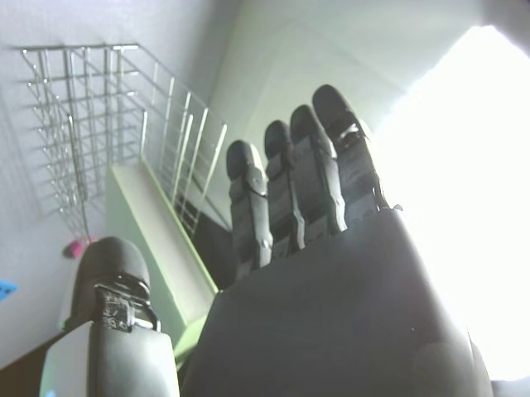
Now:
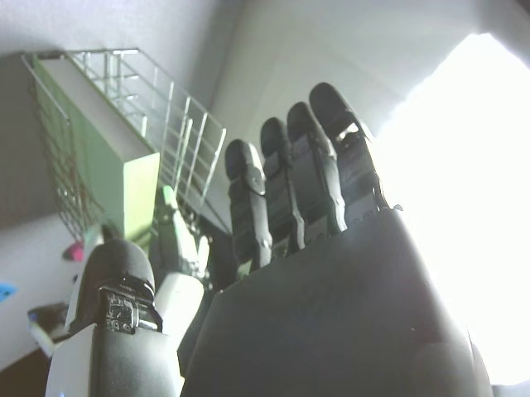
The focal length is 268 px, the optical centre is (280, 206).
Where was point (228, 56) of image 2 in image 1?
[227, 51]
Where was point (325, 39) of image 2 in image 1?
[325, 33]
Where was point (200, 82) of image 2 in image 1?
[200, 77]
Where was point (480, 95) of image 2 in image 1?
[482, 89]
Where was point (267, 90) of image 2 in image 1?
[266, 85]
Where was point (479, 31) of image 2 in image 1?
[481, 23]
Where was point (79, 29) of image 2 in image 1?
[77, 24]
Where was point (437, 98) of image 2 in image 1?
[439, 92]
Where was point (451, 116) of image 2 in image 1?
[453, 110]
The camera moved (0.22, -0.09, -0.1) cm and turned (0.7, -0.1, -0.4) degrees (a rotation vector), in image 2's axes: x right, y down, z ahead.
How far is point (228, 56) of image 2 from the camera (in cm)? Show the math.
Same point in image 1: (227, 51)
Lens distortion: small
Without the rotation = (227, 51) rotated by (-0.7, 0.1, 0.4) degrees = (229, 55)
Parallax in x = 229 - 228 = 1 px, too small to triangulate
Depth by eye ≈ 42.8 cm
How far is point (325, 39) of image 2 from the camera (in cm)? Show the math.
Same point in image 1: (325, 33)
Lens distortion: small
Without the rotation = (325, 33) rotated by (-0.7, 0.1, 0.4) degrees = (326, 38)
Parallax in x = 326 - 325 = 1 px, too small to triangulate
Depth by eye ≈ 35.2 cm
